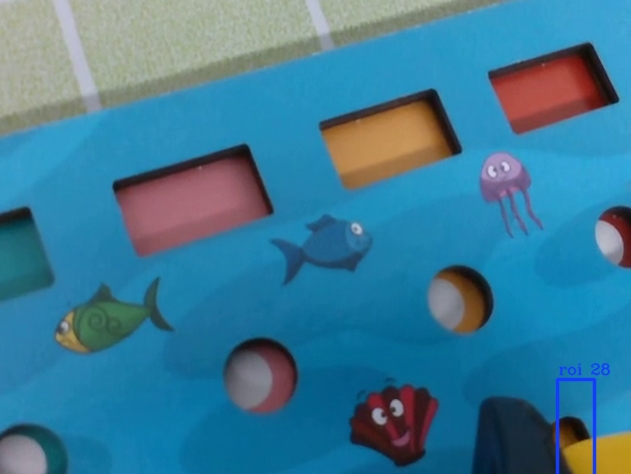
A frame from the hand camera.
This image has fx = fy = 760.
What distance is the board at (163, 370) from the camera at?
12.4 centimeters
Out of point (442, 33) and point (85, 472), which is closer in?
point (85, 472)
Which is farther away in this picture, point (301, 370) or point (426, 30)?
point (426, 30)
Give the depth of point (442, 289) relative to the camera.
14.2 centimeters
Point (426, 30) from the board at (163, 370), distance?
8.5 centimeters
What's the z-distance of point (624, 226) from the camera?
15.3 centimeters
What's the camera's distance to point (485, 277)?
14.1 centimeters
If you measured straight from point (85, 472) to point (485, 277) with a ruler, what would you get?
7.7 centimeters
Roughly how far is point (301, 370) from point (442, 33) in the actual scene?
7.5 centimeters
